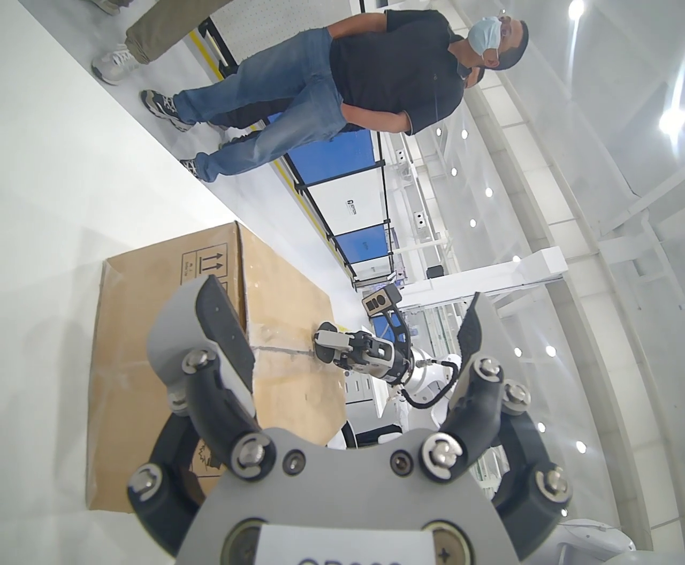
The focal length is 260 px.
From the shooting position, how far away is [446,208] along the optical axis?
5.633 m

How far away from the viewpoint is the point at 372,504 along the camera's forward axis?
1.96 inches

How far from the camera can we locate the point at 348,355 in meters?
0.367

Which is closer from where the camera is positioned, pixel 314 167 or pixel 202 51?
pixel 202 51

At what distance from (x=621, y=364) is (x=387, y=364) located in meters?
4.617

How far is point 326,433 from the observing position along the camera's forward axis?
13.58 inches

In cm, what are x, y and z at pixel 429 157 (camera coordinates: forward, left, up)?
(584.3, -189.0, 289.6)

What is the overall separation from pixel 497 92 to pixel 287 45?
4.742 metres

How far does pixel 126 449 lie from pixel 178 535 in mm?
214

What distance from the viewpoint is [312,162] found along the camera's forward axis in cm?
285.8

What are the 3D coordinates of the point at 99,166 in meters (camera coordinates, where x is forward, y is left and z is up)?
(0.273, 0.285, 0.133)

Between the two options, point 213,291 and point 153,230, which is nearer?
point 213,291

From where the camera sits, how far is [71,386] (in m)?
0.208

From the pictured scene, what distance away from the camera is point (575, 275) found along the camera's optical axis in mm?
3452

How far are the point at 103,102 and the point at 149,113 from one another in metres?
1.219

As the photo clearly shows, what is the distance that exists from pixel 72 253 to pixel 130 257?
0.049 m

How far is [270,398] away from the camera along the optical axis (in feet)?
0.752

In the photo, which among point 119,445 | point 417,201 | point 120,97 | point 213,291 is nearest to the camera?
point 213,291

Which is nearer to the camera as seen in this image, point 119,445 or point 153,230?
point 119,445

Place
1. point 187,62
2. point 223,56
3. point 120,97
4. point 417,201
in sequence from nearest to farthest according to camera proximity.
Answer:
point 120,97, point 187,62, point 223,56, point 417,201

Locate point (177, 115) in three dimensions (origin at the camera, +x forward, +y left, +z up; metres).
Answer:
(1.294, 0.904, 0.885)

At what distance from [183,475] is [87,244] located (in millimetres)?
301

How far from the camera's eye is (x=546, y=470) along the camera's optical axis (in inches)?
2.41
